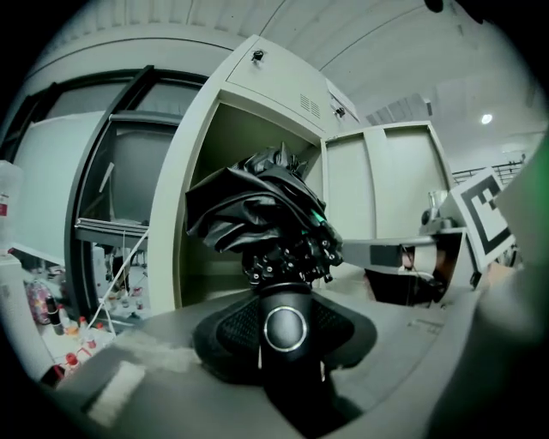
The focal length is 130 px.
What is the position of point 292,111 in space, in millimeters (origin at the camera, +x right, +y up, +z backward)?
(35, 241, -233)

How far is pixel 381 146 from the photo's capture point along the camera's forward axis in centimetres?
19.2

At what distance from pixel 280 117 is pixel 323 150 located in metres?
0.121

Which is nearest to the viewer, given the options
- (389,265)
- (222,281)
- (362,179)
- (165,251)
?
(389,265)

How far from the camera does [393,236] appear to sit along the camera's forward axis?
0.173 meters

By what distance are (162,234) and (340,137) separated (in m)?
0.363

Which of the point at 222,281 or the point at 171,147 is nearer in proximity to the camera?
the point at 171,147

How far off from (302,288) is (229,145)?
0.398 m

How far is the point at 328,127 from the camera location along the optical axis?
299 mm

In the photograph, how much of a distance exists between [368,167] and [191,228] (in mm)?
296

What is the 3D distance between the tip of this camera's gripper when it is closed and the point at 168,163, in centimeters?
18.3

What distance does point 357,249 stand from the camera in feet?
0.391

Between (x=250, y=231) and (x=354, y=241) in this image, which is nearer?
(x=250, y=231)

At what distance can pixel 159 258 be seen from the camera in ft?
0.360

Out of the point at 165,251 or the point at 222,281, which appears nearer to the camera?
the point at 165,251

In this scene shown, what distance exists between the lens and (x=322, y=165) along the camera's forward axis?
0.281 m

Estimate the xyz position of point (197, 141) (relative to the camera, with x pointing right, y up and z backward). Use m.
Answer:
(-0.107, 0.109, -0.143)

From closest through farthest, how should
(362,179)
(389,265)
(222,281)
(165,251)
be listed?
(389,265), (165,251), (362,179), (222,281)

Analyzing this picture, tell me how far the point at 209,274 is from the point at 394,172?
643mm

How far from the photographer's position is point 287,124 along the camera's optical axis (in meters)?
0.240

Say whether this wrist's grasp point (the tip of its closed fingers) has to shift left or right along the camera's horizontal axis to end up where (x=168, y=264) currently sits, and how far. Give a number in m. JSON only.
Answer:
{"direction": "left", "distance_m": 0.128}

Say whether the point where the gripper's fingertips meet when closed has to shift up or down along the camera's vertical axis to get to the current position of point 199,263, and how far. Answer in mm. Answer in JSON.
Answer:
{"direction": "down", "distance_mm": 116}

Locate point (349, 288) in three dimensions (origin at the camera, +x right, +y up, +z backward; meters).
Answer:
(0.136, -0.127, -0.208)

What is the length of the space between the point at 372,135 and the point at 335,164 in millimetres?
101

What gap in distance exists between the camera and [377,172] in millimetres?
197

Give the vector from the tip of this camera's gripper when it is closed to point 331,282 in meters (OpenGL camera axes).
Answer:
(0.101, -0.070, -0.124)

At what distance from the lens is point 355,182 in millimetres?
230
